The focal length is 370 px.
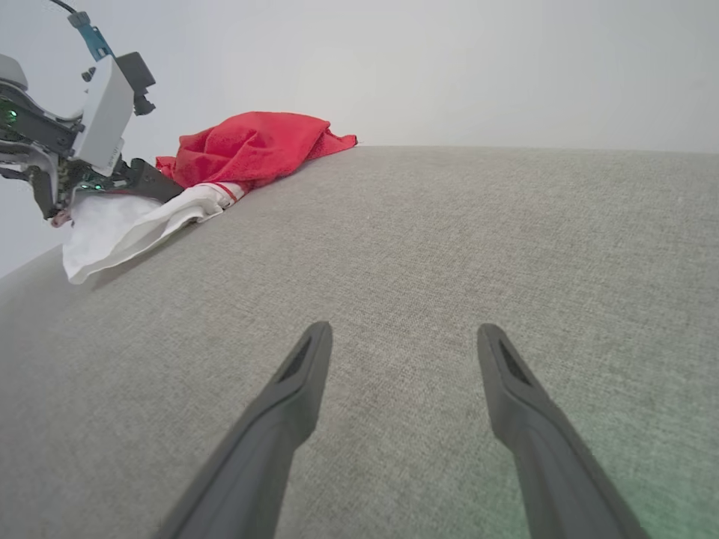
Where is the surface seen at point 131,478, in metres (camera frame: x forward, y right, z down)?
(0.120, -0.074, 0.068)

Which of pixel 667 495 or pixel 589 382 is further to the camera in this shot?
pixel 589 382

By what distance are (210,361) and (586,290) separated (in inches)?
5.69

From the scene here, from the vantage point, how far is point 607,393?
8.5cm

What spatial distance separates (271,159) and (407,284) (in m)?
0.248

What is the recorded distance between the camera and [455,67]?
501 millimetres

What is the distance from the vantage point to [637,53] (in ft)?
1.242

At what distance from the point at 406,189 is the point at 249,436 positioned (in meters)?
0.194

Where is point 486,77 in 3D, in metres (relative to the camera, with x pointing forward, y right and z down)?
(0.488, 0.169, -0.255)

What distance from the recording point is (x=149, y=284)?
0.243 m

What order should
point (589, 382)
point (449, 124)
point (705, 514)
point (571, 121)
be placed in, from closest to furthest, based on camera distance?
point (705, 514) < point (589, 382) < point (571, 121) < point (449, 124)

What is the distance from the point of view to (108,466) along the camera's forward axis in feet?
0.419

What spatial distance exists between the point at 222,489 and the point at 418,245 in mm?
133

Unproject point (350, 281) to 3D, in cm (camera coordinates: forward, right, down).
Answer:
(16.6, -0.4, 0.5)

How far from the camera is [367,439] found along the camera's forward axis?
0.100m

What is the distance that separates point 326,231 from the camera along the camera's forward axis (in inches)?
8.69

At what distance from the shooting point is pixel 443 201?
205 millimetres

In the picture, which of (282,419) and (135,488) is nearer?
(282,419)

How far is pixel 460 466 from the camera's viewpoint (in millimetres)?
85

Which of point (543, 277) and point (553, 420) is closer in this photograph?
point (553, 420)

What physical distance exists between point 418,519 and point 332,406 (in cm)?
4.3

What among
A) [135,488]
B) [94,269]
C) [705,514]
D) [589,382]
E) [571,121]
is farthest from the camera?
[571,121]

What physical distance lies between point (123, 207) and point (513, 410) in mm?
319
